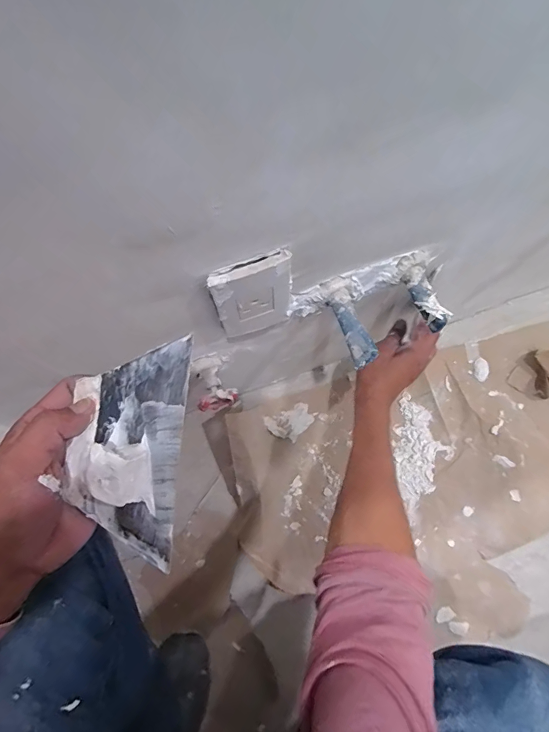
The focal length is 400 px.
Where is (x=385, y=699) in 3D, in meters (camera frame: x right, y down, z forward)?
(0.069, 0.209, 0.248)

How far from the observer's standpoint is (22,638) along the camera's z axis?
11.84 inches

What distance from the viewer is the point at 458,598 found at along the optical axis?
60.9cm

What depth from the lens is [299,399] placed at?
2.348 ft

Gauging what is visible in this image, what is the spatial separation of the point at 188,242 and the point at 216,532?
20.35 inches

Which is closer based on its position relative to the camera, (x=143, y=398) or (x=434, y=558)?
(x=143, y=398)

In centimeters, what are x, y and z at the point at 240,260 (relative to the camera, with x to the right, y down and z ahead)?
(-2.8, -8.6, 32.2)

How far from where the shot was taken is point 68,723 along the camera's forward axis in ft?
1.00

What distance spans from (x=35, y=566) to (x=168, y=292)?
0.706 feet

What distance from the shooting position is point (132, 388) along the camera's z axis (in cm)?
26.8

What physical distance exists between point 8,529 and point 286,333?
34.8 centimetres

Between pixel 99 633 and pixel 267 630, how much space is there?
14.14 inches

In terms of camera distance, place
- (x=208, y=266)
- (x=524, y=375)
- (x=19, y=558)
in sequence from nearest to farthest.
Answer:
(x=19, y=558), (x=208, y=266), (x=524, y=375)

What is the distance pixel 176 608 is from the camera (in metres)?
0.61

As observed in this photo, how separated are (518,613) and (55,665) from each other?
24.76 inches

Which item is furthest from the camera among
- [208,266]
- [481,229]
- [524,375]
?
[524,375]

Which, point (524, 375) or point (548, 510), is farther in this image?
point (524, 375)

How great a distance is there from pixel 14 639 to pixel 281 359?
425mm

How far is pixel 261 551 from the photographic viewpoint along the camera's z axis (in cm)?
63.7

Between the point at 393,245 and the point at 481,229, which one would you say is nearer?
the point at 393,245

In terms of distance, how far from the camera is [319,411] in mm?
708

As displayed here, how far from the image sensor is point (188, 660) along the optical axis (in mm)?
581

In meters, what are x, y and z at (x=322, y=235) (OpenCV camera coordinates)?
(0.040, -0.110, 0.331)
